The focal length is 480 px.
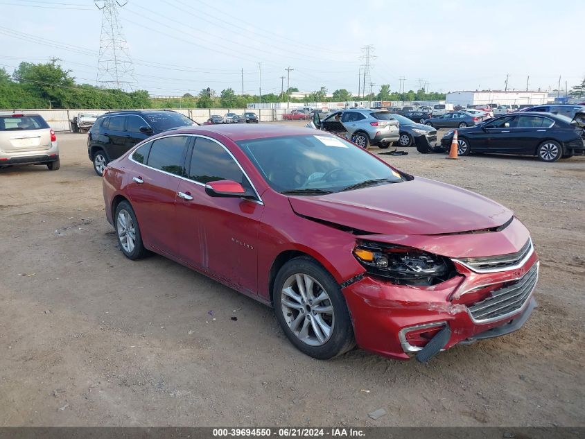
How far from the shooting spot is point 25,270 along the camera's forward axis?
567 cm

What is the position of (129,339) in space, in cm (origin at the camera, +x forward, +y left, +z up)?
(400, 136, -100)

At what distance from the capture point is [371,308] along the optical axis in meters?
3.14

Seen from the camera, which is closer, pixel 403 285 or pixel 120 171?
pixel 403 285

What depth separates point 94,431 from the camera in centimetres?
289

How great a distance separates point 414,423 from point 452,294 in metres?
0.83

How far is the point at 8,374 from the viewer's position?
349cm

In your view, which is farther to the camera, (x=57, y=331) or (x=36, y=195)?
(x=36, y=195)

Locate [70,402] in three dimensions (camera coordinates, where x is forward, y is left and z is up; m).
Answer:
(3.17, 1.46, -1.21)

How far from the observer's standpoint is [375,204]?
3.62 meters

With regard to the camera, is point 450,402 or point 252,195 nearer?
point 450,402

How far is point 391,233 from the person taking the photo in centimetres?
321

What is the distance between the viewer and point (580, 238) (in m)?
6.46

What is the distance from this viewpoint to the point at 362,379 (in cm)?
338

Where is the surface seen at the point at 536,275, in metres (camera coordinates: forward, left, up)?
(3.81, -1.94, -0.44)

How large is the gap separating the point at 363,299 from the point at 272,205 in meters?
1.12

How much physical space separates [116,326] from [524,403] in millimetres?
3252

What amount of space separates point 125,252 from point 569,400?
489cm

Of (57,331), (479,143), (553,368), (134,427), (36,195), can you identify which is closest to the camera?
(134,427)

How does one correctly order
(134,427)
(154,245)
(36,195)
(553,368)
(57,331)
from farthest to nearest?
1. (36,195)
2. (154,245)
3. (57,331)
4. (553,368)
5. (134,427)

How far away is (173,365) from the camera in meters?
3.60

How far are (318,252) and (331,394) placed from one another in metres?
0.95

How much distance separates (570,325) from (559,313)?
0.24 meters
